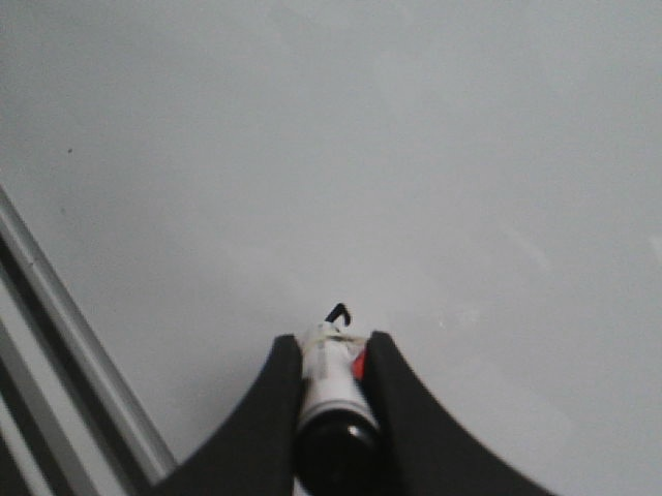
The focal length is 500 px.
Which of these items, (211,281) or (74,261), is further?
(74,261)

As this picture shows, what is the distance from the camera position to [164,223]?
24.9cm

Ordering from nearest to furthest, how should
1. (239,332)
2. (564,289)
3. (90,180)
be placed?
(564,289) < (239,332) < (90,180)

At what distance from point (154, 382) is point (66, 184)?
0.121 meters

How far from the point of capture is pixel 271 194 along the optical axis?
0.736 feet

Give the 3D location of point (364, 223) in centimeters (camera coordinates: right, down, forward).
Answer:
(1.2, -0.6, 20.9)

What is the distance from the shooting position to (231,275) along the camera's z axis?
0.757ft

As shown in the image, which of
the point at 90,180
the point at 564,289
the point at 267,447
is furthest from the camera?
the point at 90,180

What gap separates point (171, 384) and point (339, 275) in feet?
0.347

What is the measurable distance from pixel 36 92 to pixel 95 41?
2.07 inches

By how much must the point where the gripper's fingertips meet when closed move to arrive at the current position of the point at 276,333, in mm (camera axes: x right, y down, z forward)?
(-26, 10, 103)

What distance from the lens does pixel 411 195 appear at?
0.669ft

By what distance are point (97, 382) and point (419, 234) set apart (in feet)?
0.588

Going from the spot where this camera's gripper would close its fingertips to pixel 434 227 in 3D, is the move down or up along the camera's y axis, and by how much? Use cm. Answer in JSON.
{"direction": "up", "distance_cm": 3.6}

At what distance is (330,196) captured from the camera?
215 millimetres

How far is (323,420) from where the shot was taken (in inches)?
3.09

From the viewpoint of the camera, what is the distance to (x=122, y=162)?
26.3 centimetres

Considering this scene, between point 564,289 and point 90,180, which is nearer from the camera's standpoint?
point 564,289

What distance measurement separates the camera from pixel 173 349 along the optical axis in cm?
24.6

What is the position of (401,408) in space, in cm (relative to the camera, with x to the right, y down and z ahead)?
(1.1, 2.7, 8.1)

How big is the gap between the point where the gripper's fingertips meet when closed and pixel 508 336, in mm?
94

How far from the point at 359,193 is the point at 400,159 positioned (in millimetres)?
22

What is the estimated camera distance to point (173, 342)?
0.246 metres

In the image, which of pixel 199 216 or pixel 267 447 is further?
pixel 199 216

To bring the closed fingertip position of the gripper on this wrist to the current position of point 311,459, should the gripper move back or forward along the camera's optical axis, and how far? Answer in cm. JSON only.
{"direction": "back", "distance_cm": 4.0}

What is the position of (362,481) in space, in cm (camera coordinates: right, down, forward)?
(0.4, 3.7, 7.7)

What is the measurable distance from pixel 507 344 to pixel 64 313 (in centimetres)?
22.3
